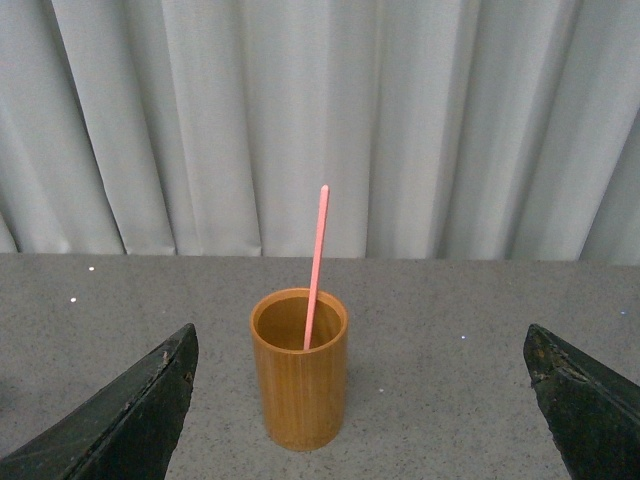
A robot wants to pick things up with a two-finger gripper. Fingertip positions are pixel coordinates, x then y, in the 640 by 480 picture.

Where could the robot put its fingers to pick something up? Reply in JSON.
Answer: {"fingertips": [[247, 358], [353, 355]]}

